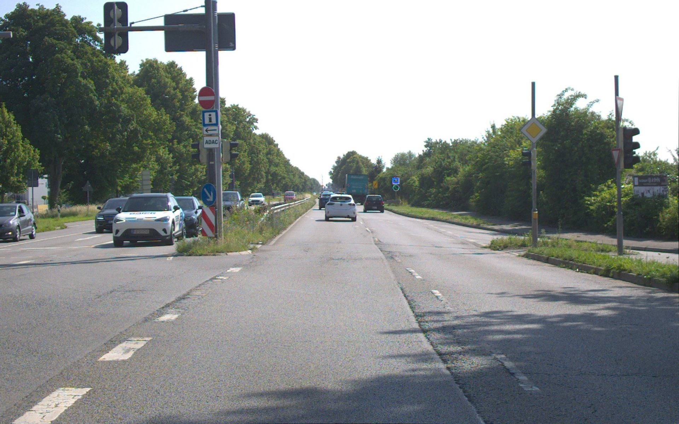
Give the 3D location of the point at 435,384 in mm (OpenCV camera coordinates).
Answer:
(761, 1352, 9343)

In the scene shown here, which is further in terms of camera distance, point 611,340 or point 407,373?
point 611,340

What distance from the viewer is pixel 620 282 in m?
19.6

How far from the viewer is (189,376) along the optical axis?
973cm

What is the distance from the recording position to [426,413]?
8.11 metres

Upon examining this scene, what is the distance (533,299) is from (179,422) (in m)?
9.32

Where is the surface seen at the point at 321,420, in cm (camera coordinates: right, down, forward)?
(-10, 139, 795)

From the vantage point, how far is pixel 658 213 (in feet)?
166

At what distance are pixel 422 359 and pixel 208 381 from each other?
2.03 metres

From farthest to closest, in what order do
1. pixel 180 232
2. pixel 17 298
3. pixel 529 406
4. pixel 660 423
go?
pixel 180 232
pixel 17 298
pixel 529 406
pixel 660 423

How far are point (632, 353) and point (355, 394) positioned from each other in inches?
129

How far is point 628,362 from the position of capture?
10.4 meters

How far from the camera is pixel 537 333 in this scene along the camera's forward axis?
1251 centimetres

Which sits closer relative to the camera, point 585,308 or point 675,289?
point 585,308

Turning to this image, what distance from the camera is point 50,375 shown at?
9900mm

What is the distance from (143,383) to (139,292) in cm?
893

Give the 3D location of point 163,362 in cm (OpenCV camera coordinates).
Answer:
(-150, 133, 1042)

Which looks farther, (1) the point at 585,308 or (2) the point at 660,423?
(1) the point at 585,308

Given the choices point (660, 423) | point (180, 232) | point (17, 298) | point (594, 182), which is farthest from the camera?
point (594, 182)

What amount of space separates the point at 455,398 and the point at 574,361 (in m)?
2.10

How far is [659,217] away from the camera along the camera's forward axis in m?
50.4

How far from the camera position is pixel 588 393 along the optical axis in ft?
29.2

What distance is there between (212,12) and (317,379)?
24.1 meters
